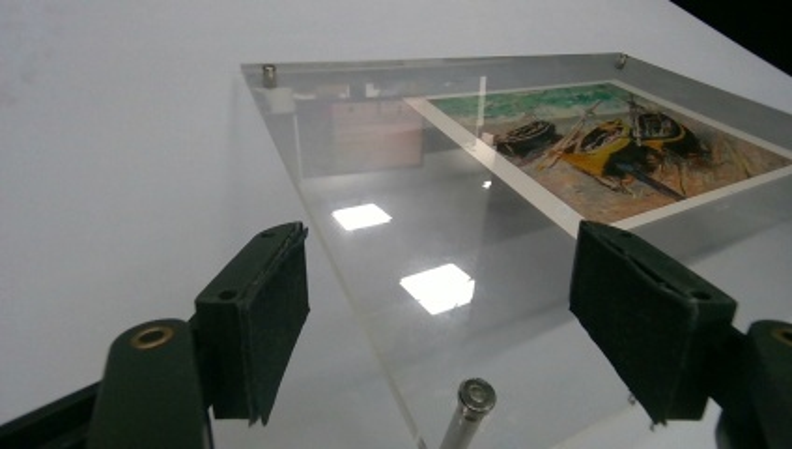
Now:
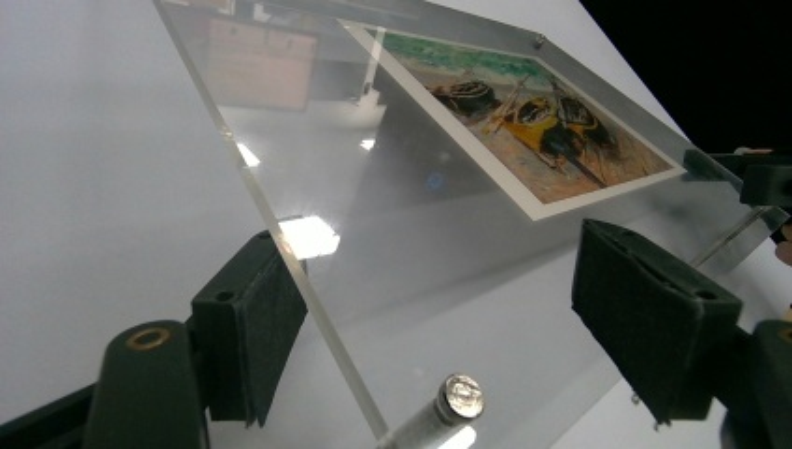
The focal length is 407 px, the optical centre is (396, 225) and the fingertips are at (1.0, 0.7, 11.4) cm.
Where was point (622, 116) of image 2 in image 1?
[724, 118]
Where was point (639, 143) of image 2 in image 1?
[745, 143]
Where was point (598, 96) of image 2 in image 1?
[691, 102]
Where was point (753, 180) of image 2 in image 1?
out of view
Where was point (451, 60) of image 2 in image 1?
[511, 108]
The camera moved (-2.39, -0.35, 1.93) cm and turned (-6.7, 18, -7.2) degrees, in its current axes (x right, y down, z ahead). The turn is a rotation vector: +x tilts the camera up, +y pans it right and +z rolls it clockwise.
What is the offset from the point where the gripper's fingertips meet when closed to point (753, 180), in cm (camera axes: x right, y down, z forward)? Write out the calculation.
In image 1: out of view, so can't triangulate
Estimated depth ≈ 22.8 cm
Right of the camera ≈ 20.3 cm
Down from the camera ≈ -2.5 cm
Offset = (right, down, depth) − fingertips = (20.3, -2.5, 22.8) − (1.0, 0.7, 11.4) = (19.3, -3.2, 11.4) cm
Between the fingers? no
